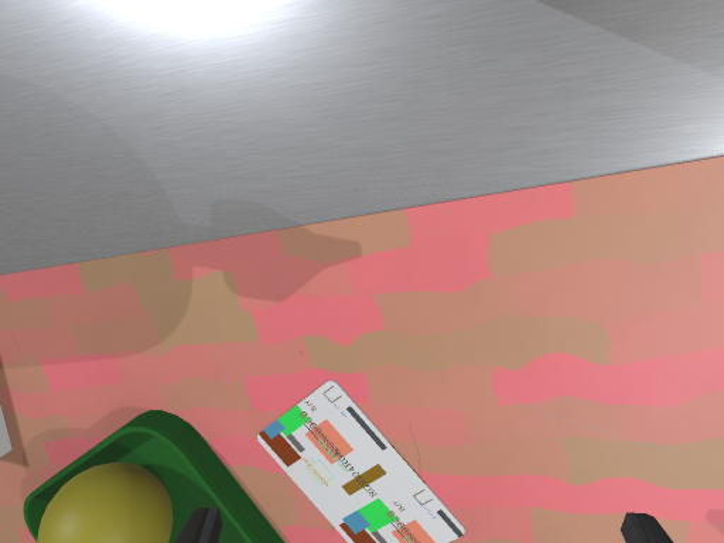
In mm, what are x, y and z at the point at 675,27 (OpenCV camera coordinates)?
(88, -68, 151)

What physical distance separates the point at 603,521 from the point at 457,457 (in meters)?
0.06

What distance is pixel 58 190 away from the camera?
0.24m

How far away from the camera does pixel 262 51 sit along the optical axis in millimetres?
192

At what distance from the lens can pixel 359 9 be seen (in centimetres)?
17.7

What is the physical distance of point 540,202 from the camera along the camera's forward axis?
0.575 feet

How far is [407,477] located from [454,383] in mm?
50

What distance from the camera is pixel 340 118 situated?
190 mm

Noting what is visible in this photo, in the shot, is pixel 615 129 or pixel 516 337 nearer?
pixel 615 129

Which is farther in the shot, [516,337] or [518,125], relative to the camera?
[516,337]

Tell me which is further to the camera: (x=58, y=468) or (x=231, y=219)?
(x=58, y=468)

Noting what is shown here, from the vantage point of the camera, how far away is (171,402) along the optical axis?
0.26 meters

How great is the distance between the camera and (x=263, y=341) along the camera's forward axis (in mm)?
229

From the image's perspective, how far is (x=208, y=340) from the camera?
0.782ft

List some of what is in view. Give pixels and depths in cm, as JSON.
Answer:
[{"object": "card", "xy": [355, 473], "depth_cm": 23.3}, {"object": "ball", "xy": [109, 508], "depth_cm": 23.1}]

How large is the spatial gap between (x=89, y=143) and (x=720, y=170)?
0.23 metres

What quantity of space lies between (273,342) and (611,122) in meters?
0.15

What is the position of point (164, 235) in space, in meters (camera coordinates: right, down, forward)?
(-0.084, -0.015, 0.230)
